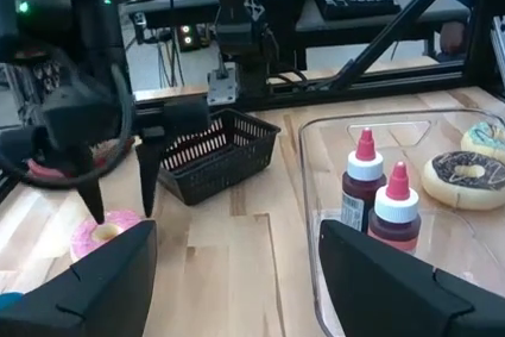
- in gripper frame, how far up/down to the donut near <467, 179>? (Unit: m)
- Down 0.086 metres.
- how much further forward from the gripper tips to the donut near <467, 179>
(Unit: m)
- 0.256 metres.
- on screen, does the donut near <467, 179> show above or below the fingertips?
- Above.
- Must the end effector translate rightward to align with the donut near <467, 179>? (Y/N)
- Y.
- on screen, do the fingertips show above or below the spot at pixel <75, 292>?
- Above.
